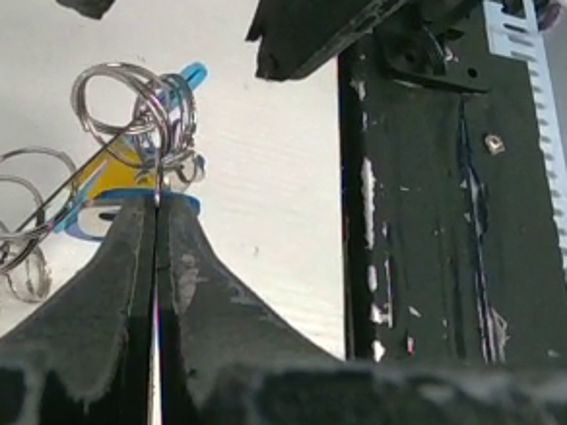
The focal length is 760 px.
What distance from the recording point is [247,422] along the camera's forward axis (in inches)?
1.35

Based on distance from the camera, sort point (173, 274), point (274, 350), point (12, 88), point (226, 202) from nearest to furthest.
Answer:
1. point (274, 350)
2. point (173, 274)
3. point (12, 88)
4. point (226, 202)

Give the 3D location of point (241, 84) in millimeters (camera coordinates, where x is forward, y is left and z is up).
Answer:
(376, 21, 64)

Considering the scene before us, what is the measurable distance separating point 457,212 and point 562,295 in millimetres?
66

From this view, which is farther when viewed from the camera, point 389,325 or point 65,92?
point 389,325

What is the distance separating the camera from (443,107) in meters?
0.42

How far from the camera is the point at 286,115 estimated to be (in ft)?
1.25

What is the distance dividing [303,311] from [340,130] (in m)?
0.10

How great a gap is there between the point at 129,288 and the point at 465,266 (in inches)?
12.48

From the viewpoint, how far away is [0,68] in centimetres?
32.2

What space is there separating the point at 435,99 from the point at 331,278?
12.5cm

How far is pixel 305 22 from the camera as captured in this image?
12.3 centimetres

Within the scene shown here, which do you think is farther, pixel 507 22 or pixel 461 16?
pixel 507 22

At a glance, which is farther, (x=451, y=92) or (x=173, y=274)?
(x=451, y=92)

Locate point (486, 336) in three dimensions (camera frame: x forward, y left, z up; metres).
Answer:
(0.384, -0.093, -0.057)

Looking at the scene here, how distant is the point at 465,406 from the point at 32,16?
0.34 meters

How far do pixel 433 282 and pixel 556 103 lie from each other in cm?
15.2

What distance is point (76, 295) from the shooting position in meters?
0.09

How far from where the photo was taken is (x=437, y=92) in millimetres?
427

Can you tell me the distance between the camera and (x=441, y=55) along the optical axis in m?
0.42

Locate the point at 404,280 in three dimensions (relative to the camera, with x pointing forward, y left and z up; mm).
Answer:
(378, -56, -31)

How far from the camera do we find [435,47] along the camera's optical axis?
42.3 cm

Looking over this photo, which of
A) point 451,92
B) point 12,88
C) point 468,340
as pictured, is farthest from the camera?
point 451,92
